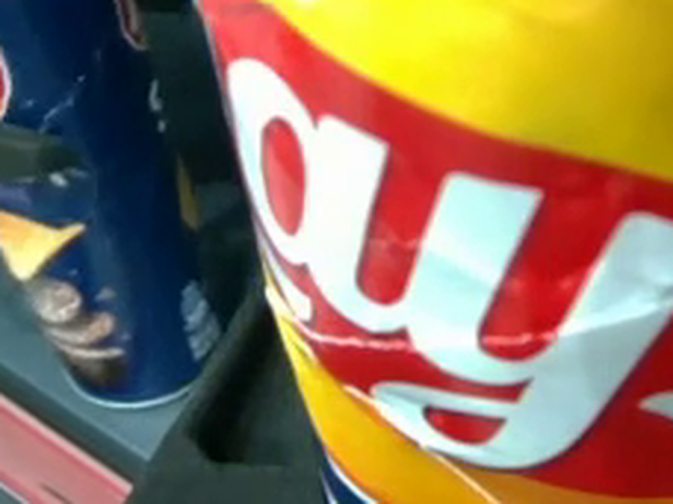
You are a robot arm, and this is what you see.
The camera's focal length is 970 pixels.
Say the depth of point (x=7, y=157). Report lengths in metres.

0.284 metres

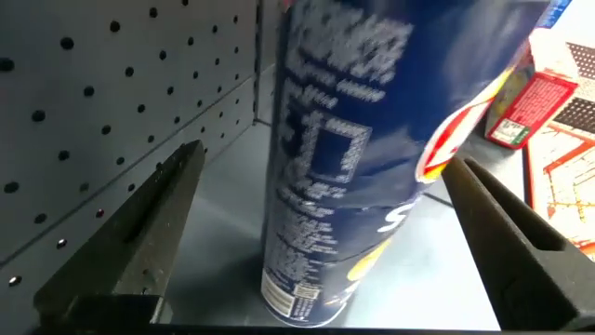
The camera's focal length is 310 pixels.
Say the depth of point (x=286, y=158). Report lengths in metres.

0.097 metres

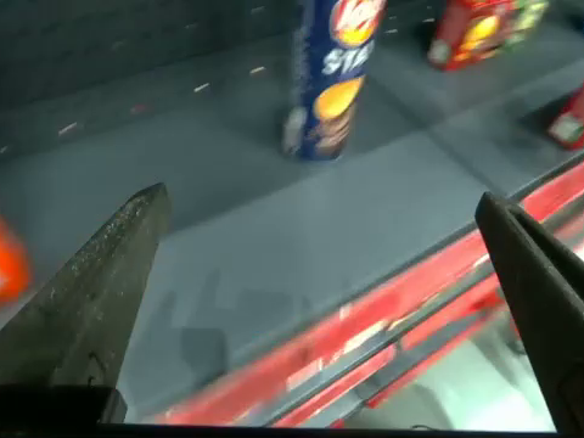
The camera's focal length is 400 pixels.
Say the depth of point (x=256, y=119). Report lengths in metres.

0.435 metres

